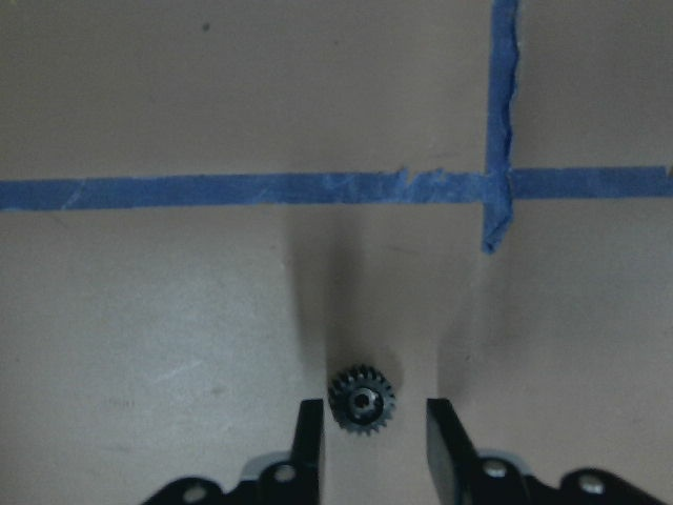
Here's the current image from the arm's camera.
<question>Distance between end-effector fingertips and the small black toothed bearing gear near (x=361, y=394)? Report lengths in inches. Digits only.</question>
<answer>0.5</answer>
